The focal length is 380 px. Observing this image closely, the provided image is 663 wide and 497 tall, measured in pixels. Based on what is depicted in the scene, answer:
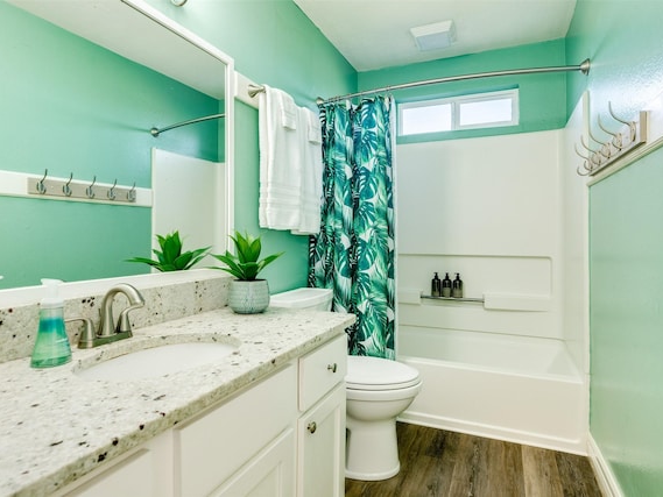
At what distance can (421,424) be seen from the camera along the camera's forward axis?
223 centimetres

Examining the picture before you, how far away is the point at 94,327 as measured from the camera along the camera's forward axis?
1.03 metres

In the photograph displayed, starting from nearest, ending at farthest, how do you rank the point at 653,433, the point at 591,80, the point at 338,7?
the point at 653,433
the point at 591,80
the point at 338,7

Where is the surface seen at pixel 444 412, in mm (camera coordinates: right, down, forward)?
(648, 942, 2189)

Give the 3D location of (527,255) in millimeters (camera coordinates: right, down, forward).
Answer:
(1387, 50, 2701)

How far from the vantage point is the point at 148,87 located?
127 centimetres

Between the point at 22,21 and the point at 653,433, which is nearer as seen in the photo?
the point at 22,21

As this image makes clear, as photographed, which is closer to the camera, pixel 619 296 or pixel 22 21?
pixel 22 21

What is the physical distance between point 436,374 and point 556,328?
41.9 inches

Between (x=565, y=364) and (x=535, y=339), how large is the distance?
0.41 metres

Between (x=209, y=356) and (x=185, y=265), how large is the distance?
427 mm

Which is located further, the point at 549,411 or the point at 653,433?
the point at 549,411

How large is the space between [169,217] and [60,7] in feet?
2.11

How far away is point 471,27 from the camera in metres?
2.48

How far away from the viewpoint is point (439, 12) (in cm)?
232

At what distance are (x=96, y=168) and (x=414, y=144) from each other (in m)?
2.44

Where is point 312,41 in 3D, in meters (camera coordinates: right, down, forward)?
(-0.12, -1.32, 2.44)

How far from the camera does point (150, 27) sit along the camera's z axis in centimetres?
129

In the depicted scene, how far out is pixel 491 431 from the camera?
209cm

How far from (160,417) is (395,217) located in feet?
5.92

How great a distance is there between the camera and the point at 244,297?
1371mm

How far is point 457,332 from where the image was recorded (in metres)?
2.91

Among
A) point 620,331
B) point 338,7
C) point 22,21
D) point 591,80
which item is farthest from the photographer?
point 338,7
